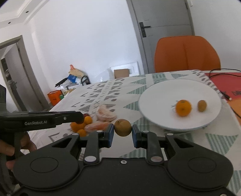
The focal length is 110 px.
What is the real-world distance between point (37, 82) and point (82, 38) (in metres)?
1.518

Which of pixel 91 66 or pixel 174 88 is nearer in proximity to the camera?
pixel 174 88

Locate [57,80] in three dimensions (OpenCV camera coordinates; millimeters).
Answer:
(-1460, -431, 2154)

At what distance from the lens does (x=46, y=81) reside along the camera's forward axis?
224.3cm

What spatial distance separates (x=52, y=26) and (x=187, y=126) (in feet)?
8.200

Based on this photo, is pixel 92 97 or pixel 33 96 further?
pixel 33 96

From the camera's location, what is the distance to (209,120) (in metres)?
0.162

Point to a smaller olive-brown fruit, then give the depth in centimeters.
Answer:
(202, 106), 21.2 centimeters

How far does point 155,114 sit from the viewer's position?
0.252m

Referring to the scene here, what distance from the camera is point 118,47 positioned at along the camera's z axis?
5.210ft

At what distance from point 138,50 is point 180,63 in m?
1.049

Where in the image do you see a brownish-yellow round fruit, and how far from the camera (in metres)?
[123,127], 0.128 metres

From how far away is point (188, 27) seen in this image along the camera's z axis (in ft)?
3.861

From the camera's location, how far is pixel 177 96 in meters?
0.295

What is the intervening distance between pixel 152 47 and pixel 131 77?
121.5cm

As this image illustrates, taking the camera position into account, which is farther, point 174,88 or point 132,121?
point 174,88

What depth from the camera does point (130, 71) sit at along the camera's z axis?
1.730 meters

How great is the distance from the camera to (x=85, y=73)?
1.931 metres

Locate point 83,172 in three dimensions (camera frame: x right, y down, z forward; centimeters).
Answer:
(-2.0, 3.6, 4.5)
